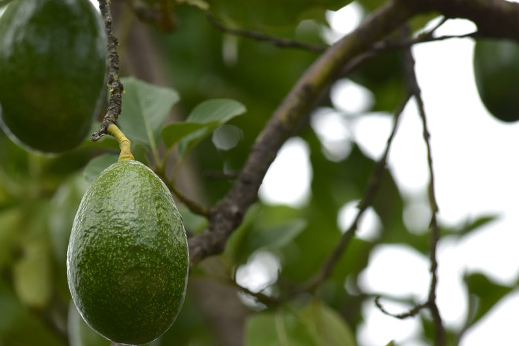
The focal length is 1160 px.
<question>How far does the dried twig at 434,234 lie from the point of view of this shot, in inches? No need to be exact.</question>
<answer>Estimated at 31in.</answer>
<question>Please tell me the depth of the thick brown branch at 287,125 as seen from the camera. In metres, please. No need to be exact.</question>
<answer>Approximately 0.80m.</answer>
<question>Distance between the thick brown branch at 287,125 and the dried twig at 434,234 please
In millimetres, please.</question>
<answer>It's about 125mm.</answer>
